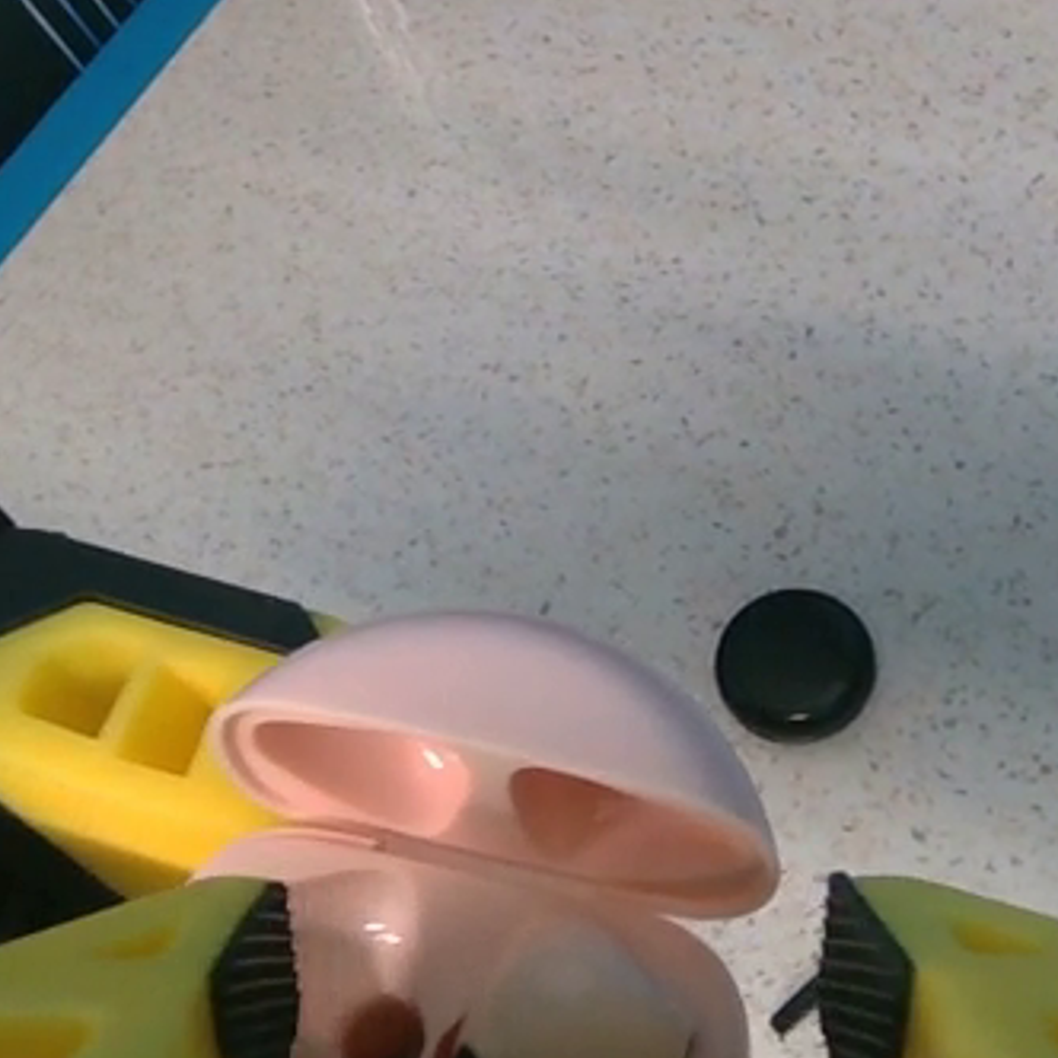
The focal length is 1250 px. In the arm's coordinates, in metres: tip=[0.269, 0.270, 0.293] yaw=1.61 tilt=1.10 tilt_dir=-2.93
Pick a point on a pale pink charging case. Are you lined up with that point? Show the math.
Pale pink charging case: at (485, 779)
Going straight down, the gripper lands at: (571, 951)
Gap right in the image ~ -0.005 m
Gap up in the image ~ 0.011 m
Image right, in the arm's axes = (cos(yaw), sin(yaw)) = (cos(1.61), sin(1.61)) = (-0.039, 0.999)
Image up, in the arm's axes = (-sin(yaw), cos(yaw)) = (-0.999, -0.039)
Move = gap right * image right + gap up * image up = -0.005 * (-0.039, 0.999) + 0.011 * (-0.999, -0.039) = (-0.011, -0.005) m
Goal = tip + move = (0.269, 0.270) + (-0.011, -0.005) = (0.258, 0.265) m
Distance to move = sqrt((-0.011)**2 + (-0.005)**2) = 0.012 m
Lined up (within 0.02 m)? 0.012 < 0.02, so yes
